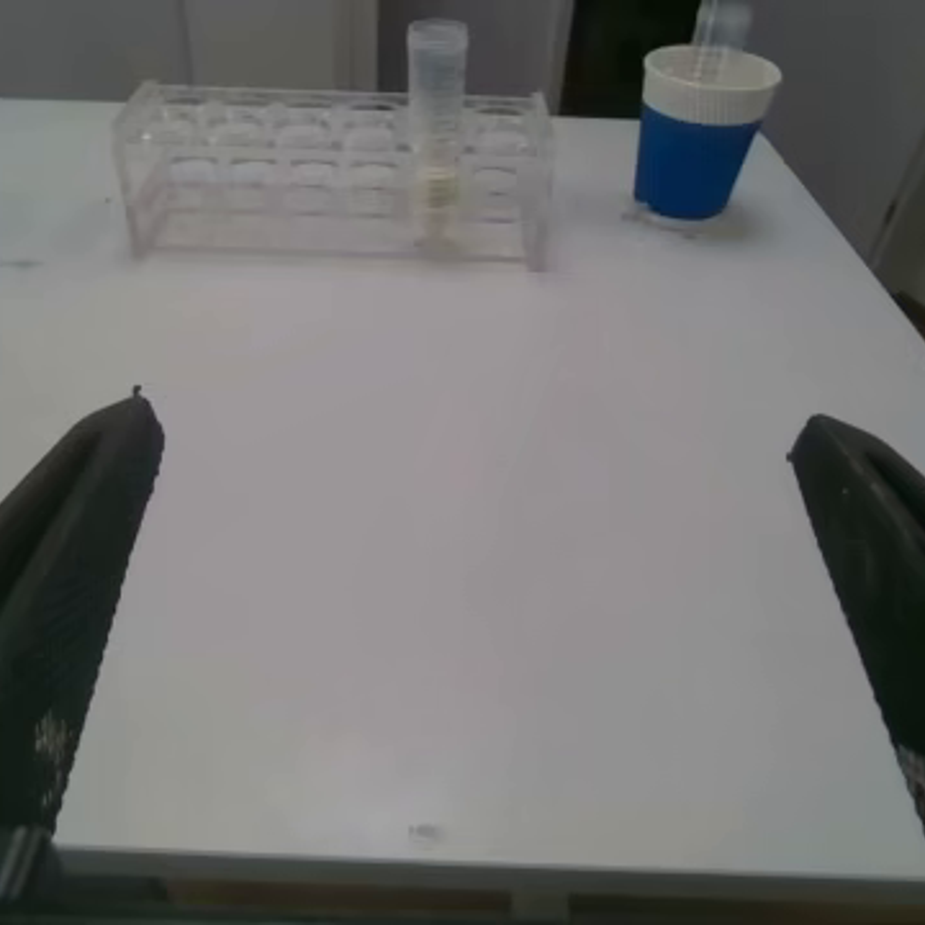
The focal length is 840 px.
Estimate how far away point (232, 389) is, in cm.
39.0
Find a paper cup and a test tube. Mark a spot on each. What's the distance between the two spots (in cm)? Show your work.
Paper cup: at (702, 116), depth ≈ 47.2 cm
Test tube: at (440, 50), depth ≈ 42.6 cm
Gap across the image ≈ 15.2 cm
Depth gap = 47.2 - 42.6 = 4.6 cm
Straight-line distance = √(gap across the image² + depth gap²) = √(15.2² + 4.6²) = 15.9 cm
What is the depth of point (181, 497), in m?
0.338
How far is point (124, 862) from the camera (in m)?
0.237
